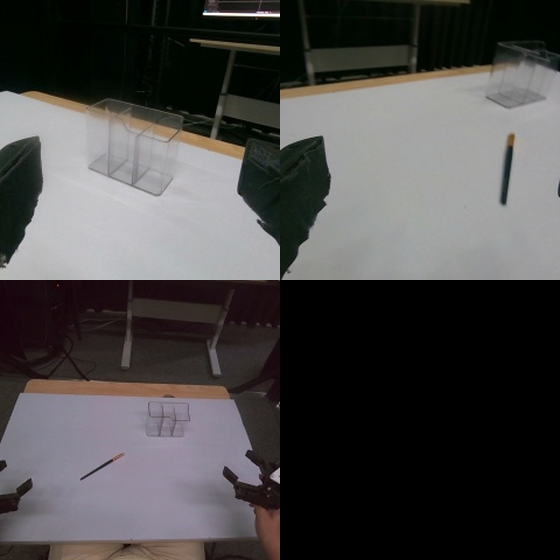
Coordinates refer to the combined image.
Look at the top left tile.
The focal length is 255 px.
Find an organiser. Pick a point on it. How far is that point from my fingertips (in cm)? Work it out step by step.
Where the fingertips would meet: at (134, 154), depth ~ 11.2 cm
Organiser: at (133, 145), depth ~ 33.8 cm
Forward = object depth - fingertip depth = 33.8 - 11.2 = 22.6 cm
Right of the fingertips ~ 1.6 cm
Down from the fingertips ~ 0.1 cm
Distance = sqrt(forward**2 + right**2 + down**2) = sqrt(22.6**2 + 1.6**2 + 0.1**2) = 22.7 cm
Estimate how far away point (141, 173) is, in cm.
35.0
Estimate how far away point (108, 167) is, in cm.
38.3
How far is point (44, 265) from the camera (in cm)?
25.3
